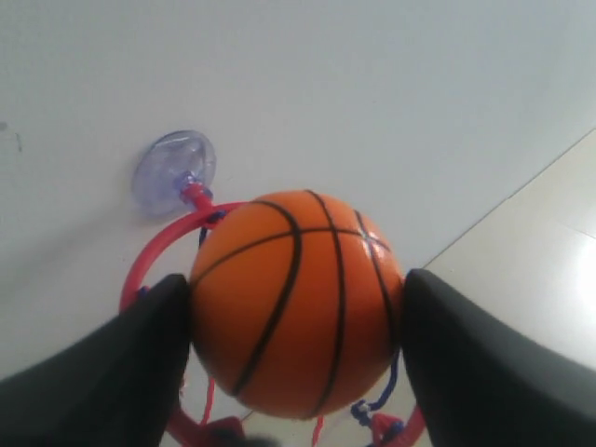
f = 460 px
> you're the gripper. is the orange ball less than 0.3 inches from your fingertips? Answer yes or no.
no
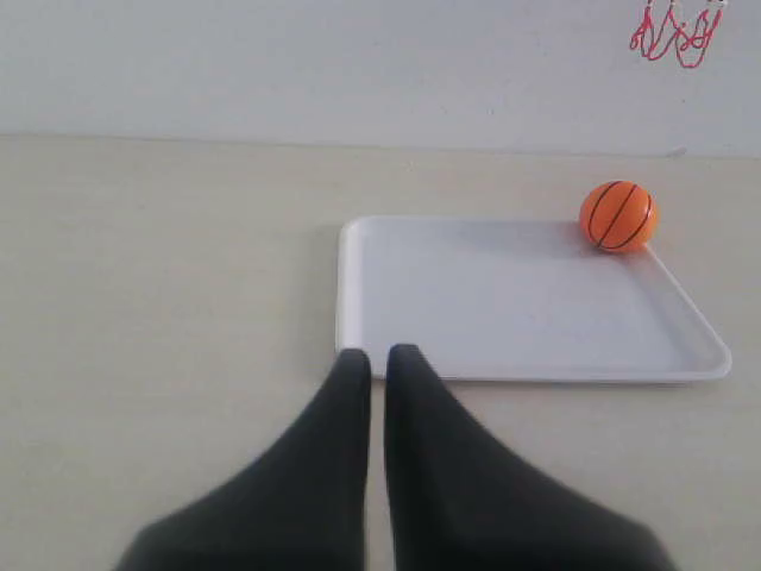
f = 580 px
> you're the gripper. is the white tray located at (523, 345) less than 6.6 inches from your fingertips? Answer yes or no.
no
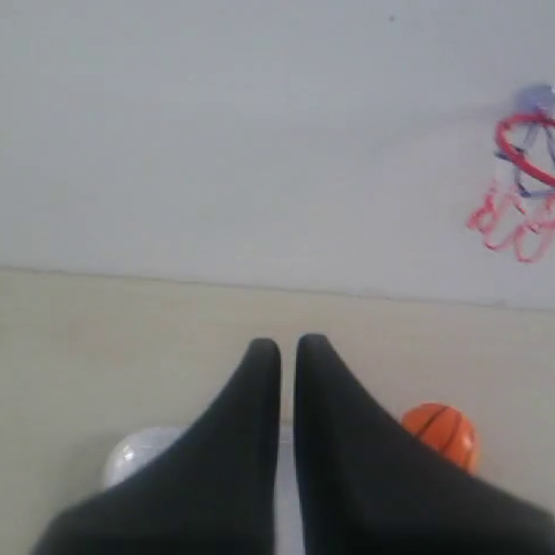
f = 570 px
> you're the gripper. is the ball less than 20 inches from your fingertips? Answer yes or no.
yes
